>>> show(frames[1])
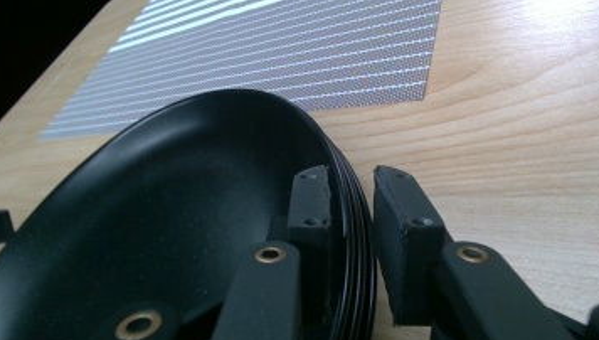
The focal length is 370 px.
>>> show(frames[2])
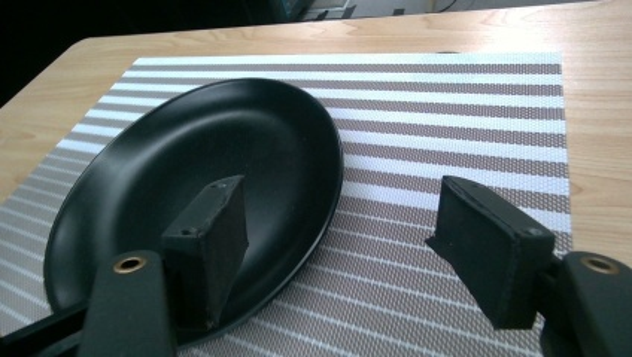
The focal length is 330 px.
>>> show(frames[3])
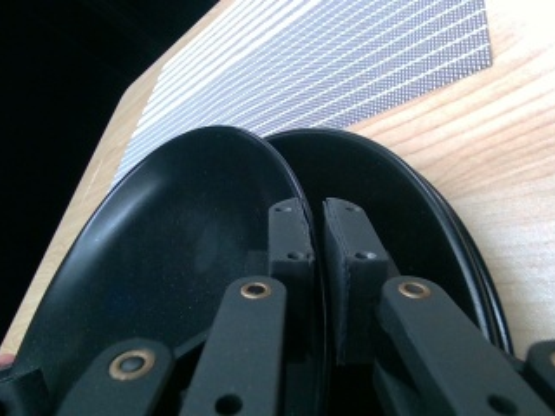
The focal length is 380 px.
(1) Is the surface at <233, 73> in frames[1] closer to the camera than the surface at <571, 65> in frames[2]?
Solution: no
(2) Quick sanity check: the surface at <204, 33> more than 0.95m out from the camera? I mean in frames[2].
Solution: no
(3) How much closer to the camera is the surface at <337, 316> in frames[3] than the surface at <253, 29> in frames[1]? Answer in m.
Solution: 0.262m
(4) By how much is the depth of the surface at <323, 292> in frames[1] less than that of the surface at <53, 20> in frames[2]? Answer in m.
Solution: 0.941m
